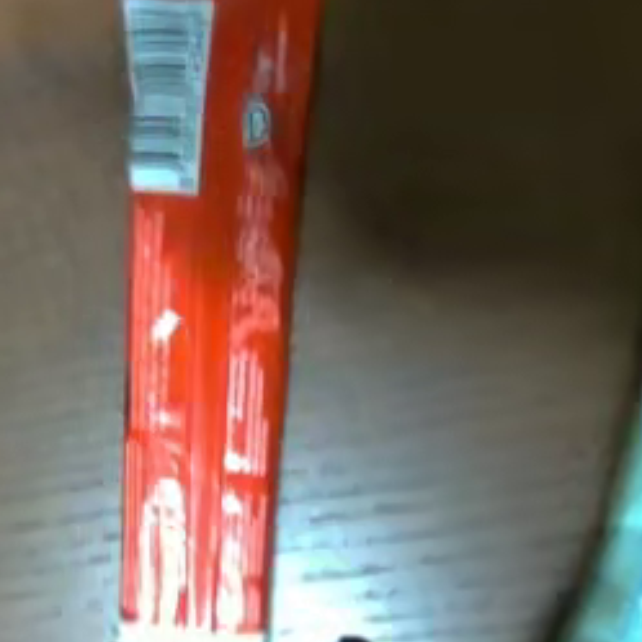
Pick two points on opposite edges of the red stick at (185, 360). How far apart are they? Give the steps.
Physical size ≈ 3.0 cm
Endpoints: (128, 360), (288, 361)
Apparent size = √((288 - 128)² + (361 - 360)²) = 160 px
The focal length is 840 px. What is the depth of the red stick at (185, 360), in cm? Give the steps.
Distance = focal length × physical size / apparent size = 840 × 3.0 / 160 = 15.8 cm
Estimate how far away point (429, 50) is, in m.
0.142
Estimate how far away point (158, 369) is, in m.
0.159
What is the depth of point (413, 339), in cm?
15.3
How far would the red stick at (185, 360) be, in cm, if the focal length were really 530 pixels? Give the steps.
Distance = focal length × physical size / apparent size = 530 × 3.0 / 160 = 9.9 cm
